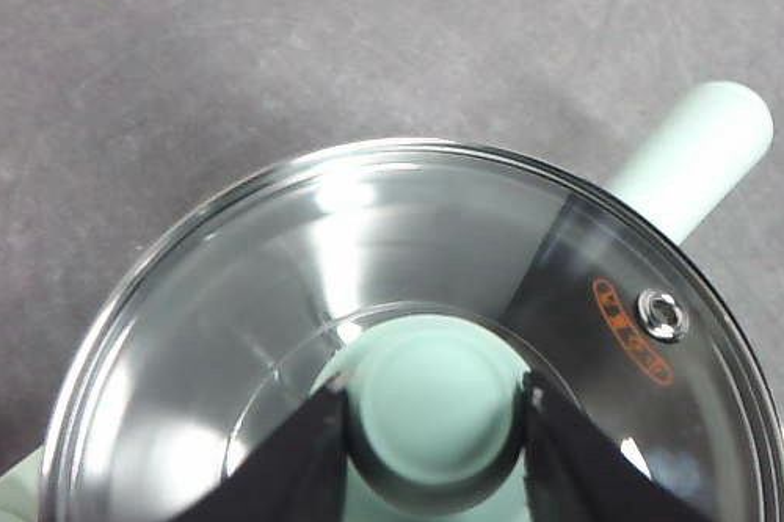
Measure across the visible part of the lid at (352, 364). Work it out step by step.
True size ≈ 15.3 cm
Edge pixels: (72, 367), (753, 362)
Apparent size = √((753 − 72)² + (367 − 362)²) = 681 px
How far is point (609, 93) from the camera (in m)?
0.377
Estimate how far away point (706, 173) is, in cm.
21.9
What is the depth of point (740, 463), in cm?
16.0
